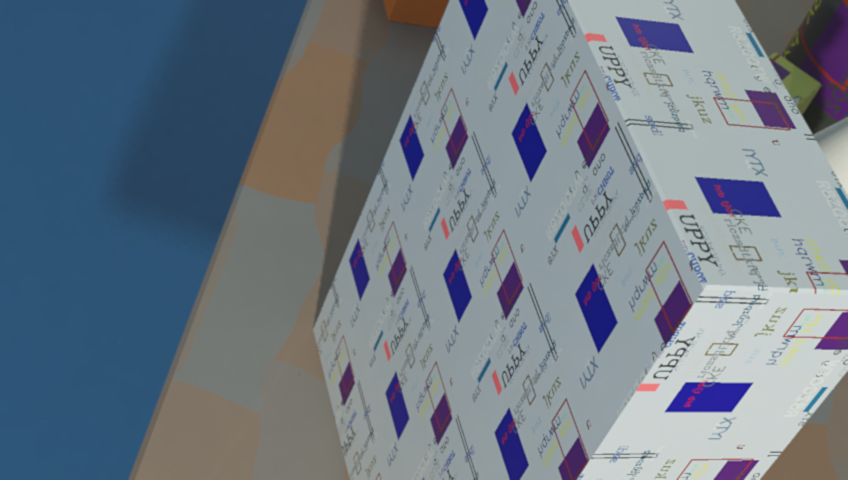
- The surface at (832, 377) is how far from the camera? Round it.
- About 37 centimetres.
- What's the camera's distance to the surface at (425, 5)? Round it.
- About 73 centimetres.
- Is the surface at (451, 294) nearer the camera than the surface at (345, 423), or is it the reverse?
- The surface at (451, 294).
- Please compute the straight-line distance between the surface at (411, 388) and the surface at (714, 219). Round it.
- About 16 centimetres.
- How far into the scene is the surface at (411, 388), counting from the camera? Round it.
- About 48 centimetres.
